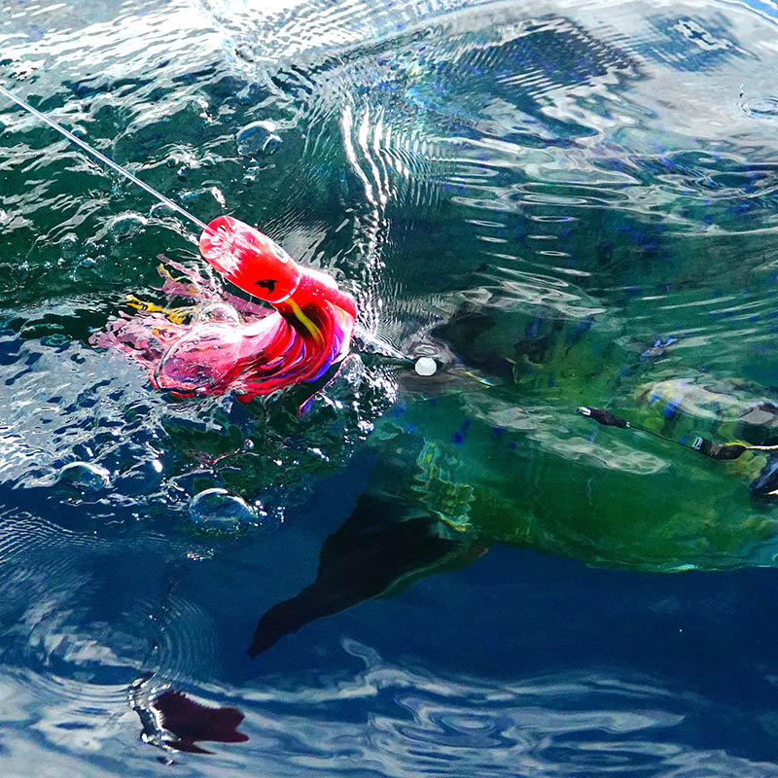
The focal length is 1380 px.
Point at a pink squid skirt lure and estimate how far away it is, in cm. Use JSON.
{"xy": [240, 325], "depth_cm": 97.9}
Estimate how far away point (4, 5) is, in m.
1.183
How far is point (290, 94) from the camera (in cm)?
110.2
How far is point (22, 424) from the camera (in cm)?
96.2
